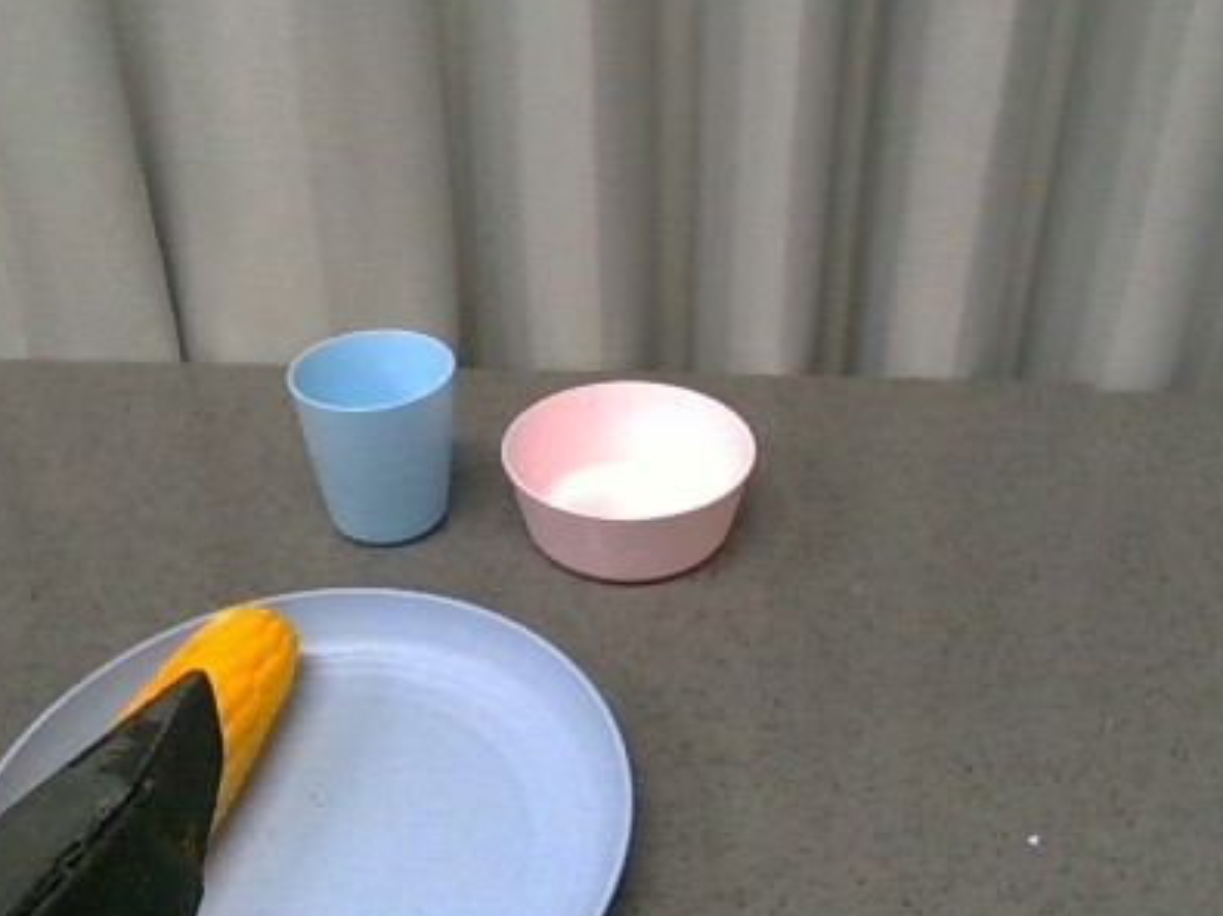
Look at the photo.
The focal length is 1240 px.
Prompt: To shove the corn toward the middle of the image, which side of it do you press on, left or right?
Response: left

Prompt: For the longest reach from an image edge to the corn, should the arm enter from the right or left edge?
Response: right

